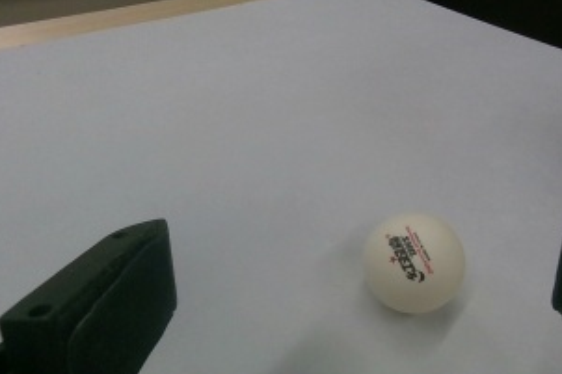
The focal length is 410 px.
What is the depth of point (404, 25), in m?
0.409
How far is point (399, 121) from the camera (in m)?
0.277
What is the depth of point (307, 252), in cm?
18.7
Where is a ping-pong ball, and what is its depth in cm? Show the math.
Position in the image: (414, 255)
Edge pixels: (365, 264), (464, 264)
Size in pixels = 464 − 365 = 99 px
Real size ≈ 3.6 cm
Depth = focal length × real size / size in pixels = 410 × 3.6 / 99 = 14.9 cm
